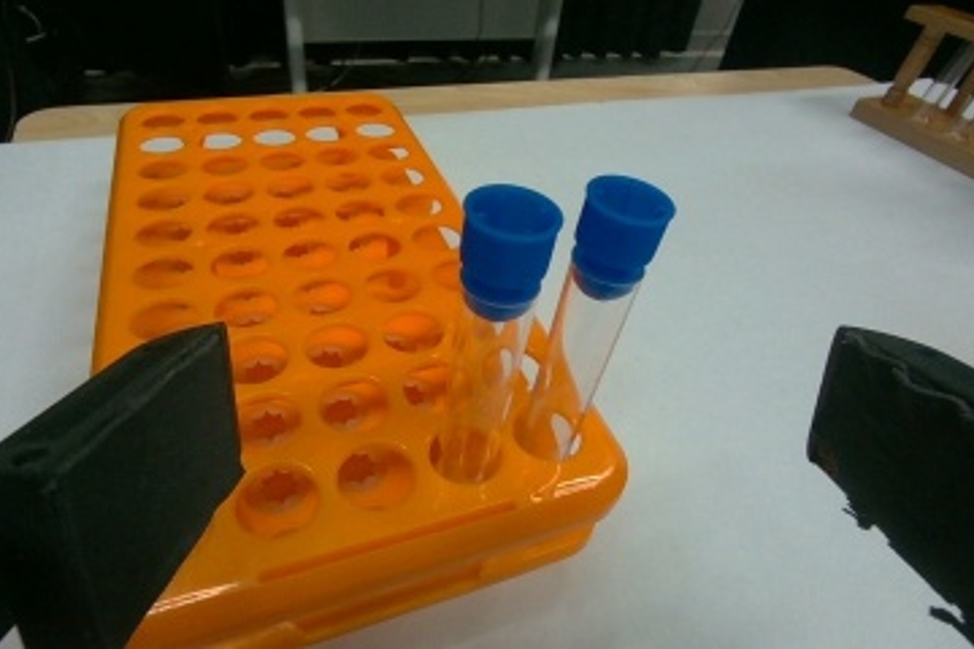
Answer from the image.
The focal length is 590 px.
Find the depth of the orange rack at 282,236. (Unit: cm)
about 20.5 cm
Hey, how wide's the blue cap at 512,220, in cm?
about 1.4 cm
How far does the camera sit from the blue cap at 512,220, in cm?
about 9.8 cm
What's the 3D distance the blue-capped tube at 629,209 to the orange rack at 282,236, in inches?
about 5.3 in
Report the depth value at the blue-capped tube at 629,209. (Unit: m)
about 0.108 m
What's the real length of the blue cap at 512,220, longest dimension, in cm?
about 2.3 cm
